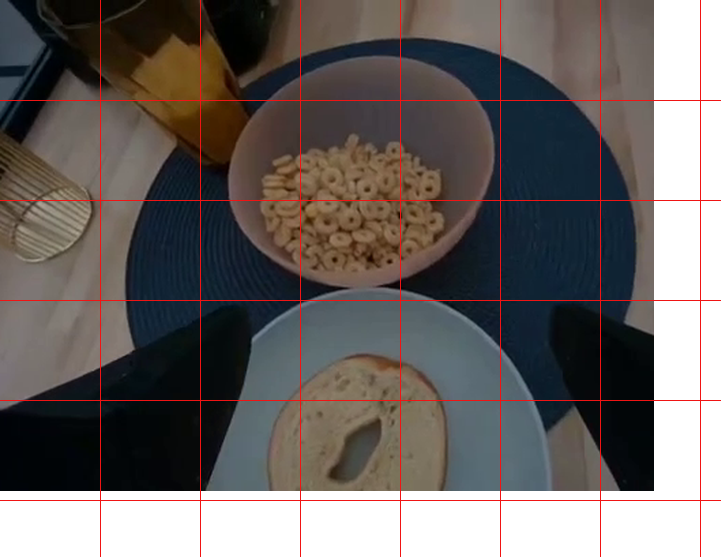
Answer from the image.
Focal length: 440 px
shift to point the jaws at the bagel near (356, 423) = 1.8 centimeters to the left; 11.8 centimeters down
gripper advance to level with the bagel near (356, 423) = 9.9 centimeters
